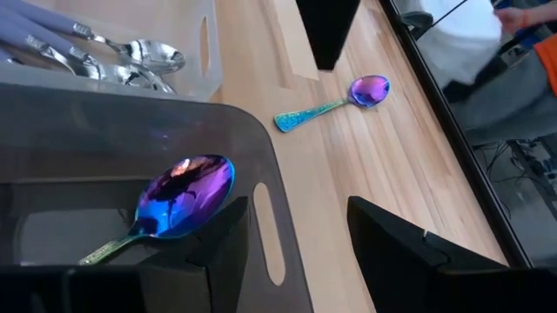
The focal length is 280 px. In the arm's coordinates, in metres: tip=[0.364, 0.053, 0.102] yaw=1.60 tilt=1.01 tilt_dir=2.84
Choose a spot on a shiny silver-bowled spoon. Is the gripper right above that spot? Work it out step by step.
Shiny silver-bowled spoon: pixel (148, 53)
Where the gripper would land: (215, 264)
Offset right in the picture ≈ -0.081 m
Offset up in the picture ≈ 0.156 m
Picture right, in the arm's axes = (cos(yaw), sin(yaw)) = (cos(1.60), sin(1.60)) = (-0.029, 1.000)
Picture up, in the arm's axes = (-sin(yaw), cos(yaw)) = (-1.000, -0.029)
Move = offset right * picture right + offset up * picture up = -0.081 * (-0.029, 1.000) + 0.156 * (-1.000, -0.029) = (-0.154, -0.086) m
New position = tip + move = (0.364, 0.053) + (-0.154, -0.086) = (0.210, -0.033) m
Distance to move = sqrt((-0.154)^2 + (-0.086)^2) = 0.176 m
Lined up (within 0.02 m)? 0.176 >= 0.02, so no
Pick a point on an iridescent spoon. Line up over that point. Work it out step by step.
Iridescent spoon: pixel (368, 91)
Where the gripper would land: (215, 264)
Offset right in the picture ≈ 0.171 m
Offset up in the picture ≈ 0.227 m
Picture right, in the arm's axes = (cos(yaw), sin(yaw)) = (cos(1.60), sin(1.60)) = (-0.029, 1.000)
Picture up, in the arm's axes = (-sin(yaw), cos(yaw)) = (-1.000, -0.029)
Move = offset right * picture right + offset up * picture up = 0.171 * (-0.029, 1.000) + 0.227 * (-1.000, -0.029) = (-0.232, 0.164) m
New position = tip + move = (0.364, 0.053) + (-0.232, 0.164) = (0.132, 0.217) m
Distance to move = sqrt((-0.232)^2 + 0.164^2) = 0.284 m
Lined up before moving (within 0.02 m)? 0.284 >= 0.02, so no
